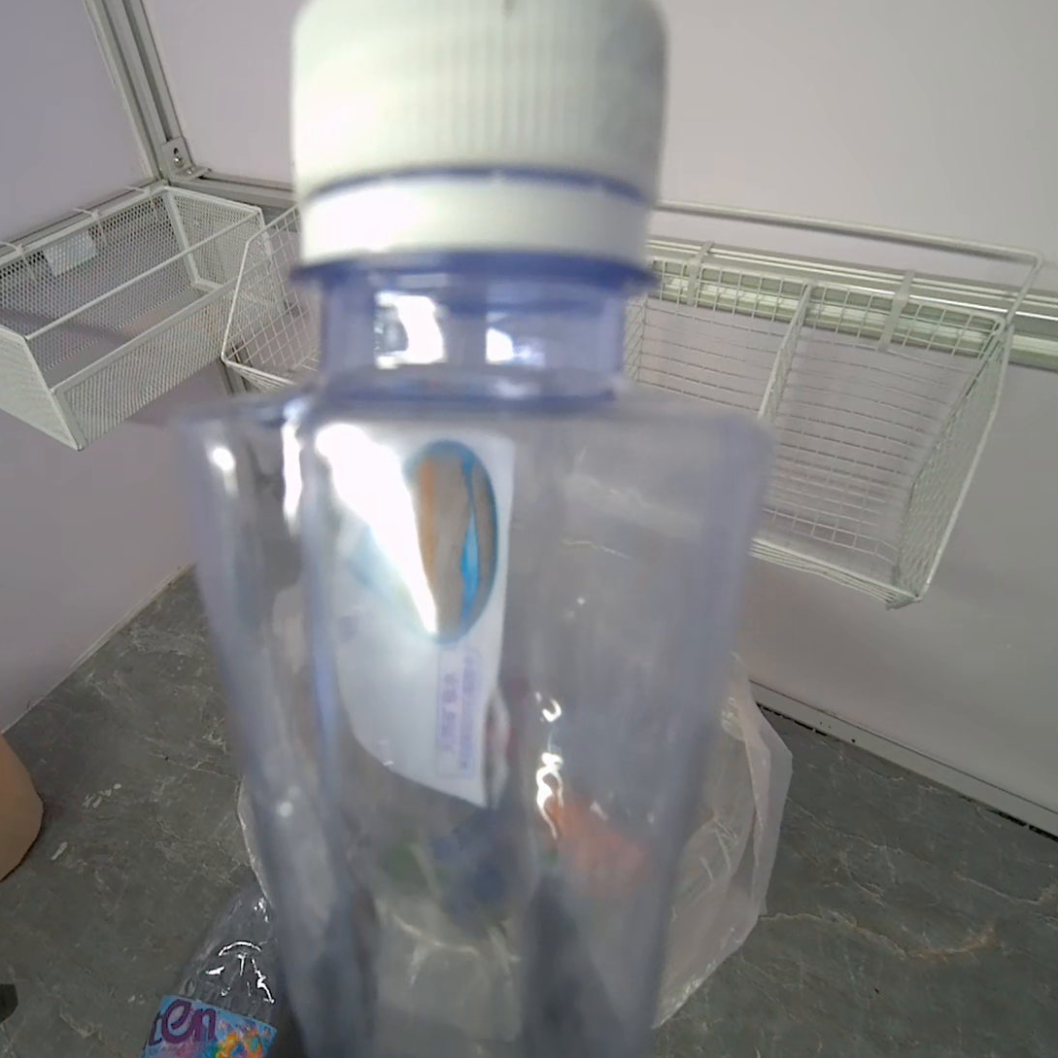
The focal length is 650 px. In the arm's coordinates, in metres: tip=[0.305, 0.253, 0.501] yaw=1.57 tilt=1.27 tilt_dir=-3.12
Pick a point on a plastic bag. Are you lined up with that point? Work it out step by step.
Plastic bag: at (729, 857)
Spot straight below the gripper: below the image
Offset right in the image ≈ 0.118 m
Offset up in the image ≈ 0.094 m
Image right, in the arm's axes = (cos(yaw), sin(yaw)) = (cos(1.57), sin(1.57)) = (0.001, 1.000)
Image up, in the arm's axes = (-sin(yaw), cos(yaw)) = (-1.000, 0.001)
Move = offset right * image right + offset up * image up = 0.118 * (0.001, 1.000) + 0.094 * (-1.000, 0.001) = (-0.094, 0.118) m
Target = tip + move = (0.305, 0.253) + (-0.094, 0.118) = (0.211, 0.371) m
Distance to move = sqrt((-0.094)^2 + 0.118^2) = 0.151 m
Lined up (within 0.02 m)? 0.151 >= 0.02, so no
